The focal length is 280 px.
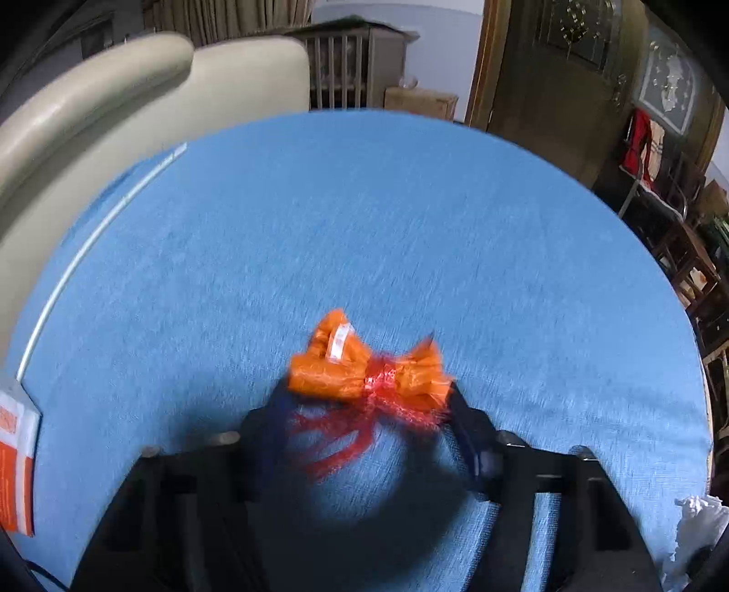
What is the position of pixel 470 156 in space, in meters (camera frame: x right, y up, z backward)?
(0.143, 0.211, -0.311)

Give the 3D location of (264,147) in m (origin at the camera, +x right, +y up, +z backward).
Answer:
(-0.127, 0.218, -0.302)

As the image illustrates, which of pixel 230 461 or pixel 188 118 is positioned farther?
pixel 188 118

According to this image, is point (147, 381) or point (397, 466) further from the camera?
point (147, 381)

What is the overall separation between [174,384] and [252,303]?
0.228ft

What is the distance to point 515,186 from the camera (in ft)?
0.904

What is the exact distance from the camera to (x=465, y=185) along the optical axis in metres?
0.260

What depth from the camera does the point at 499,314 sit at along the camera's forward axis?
168 millimetres

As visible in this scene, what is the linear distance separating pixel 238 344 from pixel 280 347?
1.00 inches

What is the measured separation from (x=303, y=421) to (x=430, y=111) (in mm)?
2046

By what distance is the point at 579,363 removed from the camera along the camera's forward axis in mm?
148

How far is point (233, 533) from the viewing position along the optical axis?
0.042 meters

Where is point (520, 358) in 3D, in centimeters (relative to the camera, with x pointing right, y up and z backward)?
(9.6, -2.6, -15.0)

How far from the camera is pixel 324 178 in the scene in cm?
25.1

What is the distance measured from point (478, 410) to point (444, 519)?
6.0 centimetres

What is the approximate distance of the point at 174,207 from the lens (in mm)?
226

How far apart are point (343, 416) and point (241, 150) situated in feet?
1.148

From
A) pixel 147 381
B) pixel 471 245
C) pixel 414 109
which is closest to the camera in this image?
pixel 147 381

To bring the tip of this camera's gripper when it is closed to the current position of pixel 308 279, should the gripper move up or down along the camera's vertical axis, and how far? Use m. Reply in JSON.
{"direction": "up", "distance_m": 0.058}

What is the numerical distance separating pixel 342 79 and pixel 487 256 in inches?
74.10

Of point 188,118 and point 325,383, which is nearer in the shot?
point 325,383

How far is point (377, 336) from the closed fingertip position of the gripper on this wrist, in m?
0.035

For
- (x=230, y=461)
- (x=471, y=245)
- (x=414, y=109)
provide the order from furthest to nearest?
(x=414, y=109)
(x=471, y=245)
(x=230, y=461)

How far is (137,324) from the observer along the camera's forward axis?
0.151m

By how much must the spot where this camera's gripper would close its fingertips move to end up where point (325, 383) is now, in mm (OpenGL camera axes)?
(-14, 10, 29)

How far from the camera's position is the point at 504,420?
129mm

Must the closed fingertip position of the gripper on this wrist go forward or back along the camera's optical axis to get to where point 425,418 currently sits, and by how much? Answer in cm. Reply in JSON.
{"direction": "back", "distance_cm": 3.1}
